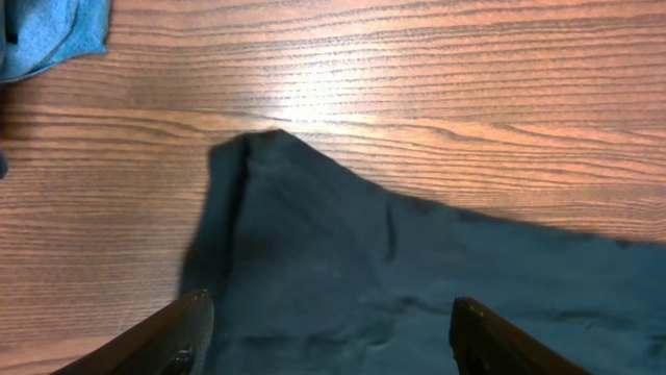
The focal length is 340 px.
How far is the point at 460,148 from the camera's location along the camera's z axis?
0.28 m

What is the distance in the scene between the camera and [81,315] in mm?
236

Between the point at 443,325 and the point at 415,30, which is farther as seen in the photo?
the point at 443,325

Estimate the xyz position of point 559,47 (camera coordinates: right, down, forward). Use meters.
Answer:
(0.192, -0.120, 0.286)

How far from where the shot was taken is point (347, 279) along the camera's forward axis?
27.8cm

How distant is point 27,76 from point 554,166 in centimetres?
40.2

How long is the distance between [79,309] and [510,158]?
357 millimetres

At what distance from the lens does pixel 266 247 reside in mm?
257

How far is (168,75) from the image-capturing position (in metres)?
0.22

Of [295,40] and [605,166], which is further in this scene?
[605,166]

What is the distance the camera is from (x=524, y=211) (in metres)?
0.31

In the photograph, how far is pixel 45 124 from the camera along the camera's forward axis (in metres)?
0.21

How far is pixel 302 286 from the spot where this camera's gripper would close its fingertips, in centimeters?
18.3

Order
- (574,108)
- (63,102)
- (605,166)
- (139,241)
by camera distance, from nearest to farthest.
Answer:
(63,102), (139,241), (574,108), (605,166)

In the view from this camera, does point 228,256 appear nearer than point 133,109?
No

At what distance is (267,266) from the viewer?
26.0 cm

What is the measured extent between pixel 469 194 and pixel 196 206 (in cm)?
22.2

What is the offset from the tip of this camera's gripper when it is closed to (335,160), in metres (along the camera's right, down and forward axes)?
(0.002, -0.054, 0.163)

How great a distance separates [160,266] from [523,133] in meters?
0.31

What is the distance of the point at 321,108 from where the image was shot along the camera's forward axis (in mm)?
248

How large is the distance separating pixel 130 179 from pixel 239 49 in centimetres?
11.4

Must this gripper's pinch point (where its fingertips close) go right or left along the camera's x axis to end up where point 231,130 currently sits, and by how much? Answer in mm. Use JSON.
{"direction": "left", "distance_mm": 71}

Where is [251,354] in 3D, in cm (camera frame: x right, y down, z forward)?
(-6.8, 13.5, 27.4)

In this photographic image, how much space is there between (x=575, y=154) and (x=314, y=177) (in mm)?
248

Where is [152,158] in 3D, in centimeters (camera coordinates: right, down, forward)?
(-12.3, -2.0, 22.7)

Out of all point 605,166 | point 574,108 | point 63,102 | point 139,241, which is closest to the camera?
point 63,102

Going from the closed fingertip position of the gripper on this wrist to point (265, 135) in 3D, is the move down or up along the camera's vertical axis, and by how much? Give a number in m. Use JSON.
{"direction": "up", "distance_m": 0.071}
